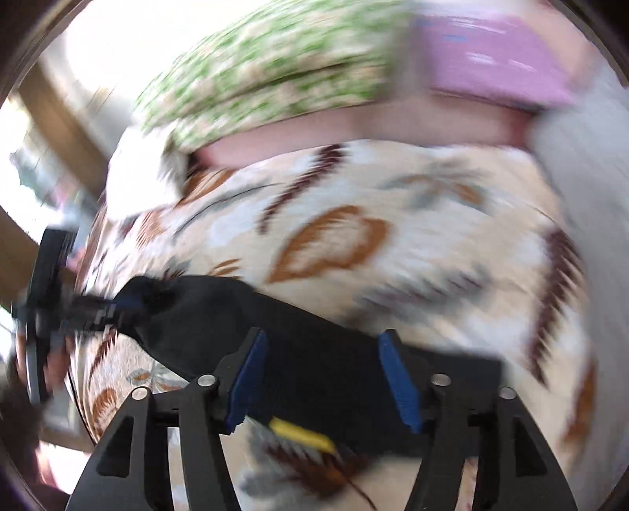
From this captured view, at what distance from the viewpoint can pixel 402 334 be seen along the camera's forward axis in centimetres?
21.5

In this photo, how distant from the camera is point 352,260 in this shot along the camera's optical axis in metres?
0.275

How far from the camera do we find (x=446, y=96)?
26.6 centimetres

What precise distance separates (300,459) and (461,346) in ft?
0.601

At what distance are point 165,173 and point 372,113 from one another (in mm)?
472

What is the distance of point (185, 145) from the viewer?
428 millimetres

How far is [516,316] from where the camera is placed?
180 mm

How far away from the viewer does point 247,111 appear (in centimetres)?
33.1

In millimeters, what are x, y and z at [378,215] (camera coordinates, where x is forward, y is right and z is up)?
(299, 74, 71)

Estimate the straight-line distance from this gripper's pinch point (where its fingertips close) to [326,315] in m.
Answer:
0.123

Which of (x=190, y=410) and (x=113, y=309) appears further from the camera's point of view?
(x=113, y=309)

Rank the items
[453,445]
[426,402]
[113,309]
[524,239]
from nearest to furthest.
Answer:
[453,445] < [426,402] < [524,239] < [113,309]

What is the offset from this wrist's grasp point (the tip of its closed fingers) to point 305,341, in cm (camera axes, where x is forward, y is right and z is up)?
(10.4, -1.6, -3.4)

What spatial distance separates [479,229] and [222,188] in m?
0.475

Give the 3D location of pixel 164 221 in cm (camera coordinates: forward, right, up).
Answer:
(48.2, -37.2, 11.7)

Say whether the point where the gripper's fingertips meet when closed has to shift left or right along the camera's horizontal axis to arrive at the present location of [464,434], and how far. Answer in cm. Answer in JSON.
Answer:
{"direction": "right", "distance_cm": 4.0}

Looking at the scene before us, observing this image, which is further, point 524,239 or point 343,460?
point 524,239

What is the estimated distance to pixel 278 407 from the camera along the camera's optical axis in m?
0.207

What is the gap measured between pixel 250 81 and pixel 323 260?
0.890ft

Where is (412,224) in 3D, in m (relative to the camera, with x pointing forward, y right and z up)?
(0.274, 0.111, 0.055)

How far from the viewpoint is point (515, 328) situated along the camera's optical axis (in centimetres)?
17.5

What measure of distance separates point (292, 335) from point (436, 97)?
40.2 centimetres

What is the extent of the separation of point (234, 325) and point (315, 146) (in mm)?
346

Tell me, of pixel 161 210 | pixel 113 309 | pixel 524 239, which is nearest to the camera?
pixel 524 239

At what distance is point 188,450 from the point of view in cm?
4.5

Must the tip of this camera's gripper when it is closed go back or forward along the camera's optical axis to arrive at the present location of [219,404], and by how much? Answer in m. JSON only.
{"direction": "back", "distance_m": 0.061}

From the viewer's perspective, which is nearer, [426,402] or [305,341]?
[426,402]
